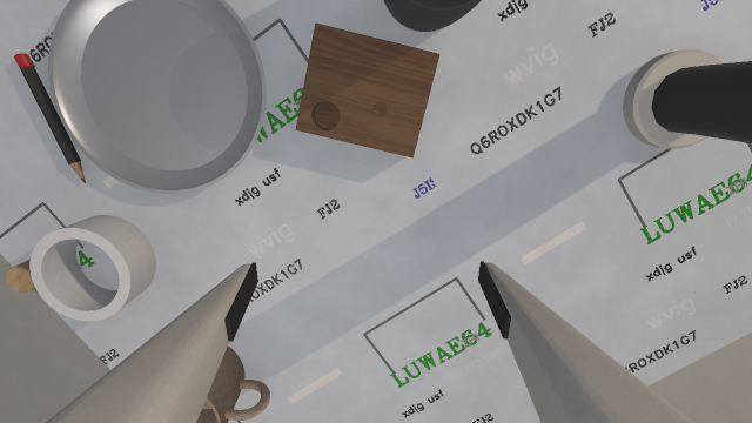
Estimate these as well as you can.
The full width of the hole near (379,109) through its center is 13 millimeters.
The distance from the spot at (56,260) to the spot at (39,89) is 169 millimeters.
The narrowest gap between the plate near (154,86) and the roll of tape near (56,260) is 45 millimeters.
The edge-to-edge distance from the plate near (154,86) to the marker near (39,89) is 13 millimeters.
